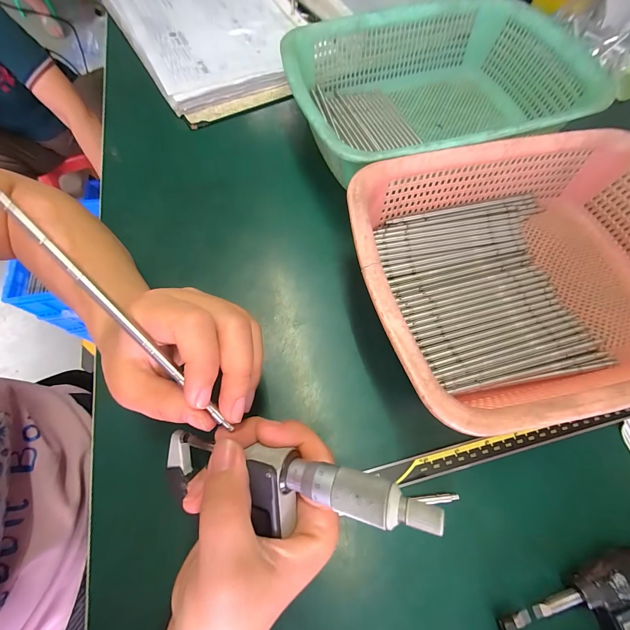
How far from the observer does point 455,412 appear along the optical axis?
17.0 centimetres

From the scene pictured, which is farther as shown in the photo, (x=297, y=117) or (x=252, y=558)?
(x=297, y=117)

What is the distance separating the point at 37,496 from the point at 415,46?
1.987ft

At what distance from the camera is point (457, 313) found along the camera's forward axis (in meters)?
0.256

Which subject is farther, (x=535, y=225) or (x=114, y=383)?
(x=535, y=225)

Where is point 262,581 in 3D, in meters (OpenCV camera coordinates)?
(-0.022, 0.113, 0.126)

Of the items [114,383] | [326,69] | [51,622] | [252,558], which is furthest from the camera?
[326,69]

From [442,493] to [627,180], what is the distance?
33.0cm

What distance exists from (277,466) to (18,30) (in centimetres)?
104.8

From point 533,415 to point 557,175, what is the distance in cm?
26.1

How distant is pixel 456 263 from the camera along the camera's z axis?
27.9cm

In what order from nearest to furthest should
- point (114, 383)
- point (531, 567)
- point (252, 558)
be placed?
1. point (252, 558)
2. point (114, 383)
3. point (531, 567)

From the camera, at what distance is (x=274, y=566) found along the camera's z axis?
0.132m

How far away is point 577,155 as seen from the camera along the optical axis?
0.276 metres

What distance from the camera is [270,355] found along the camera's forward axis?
0.256 meters

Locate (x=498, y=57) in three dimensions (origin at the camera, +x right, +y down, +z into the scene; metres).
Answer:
(0.229, -0.323, 0.365)

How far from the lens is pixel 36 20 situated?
1.290m

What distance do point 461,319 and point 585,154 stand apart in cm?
20.3

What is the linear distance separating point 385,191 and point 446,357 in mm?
152

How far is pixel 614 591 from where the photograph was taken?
0.183 m

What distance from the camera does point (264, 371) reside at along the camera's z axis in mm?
251

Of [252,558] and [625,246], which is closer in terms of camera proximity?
[252,558]

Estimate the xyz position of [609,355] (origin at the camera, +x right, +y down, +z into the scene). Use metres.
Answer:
(0.249, 0.034, 0.249)
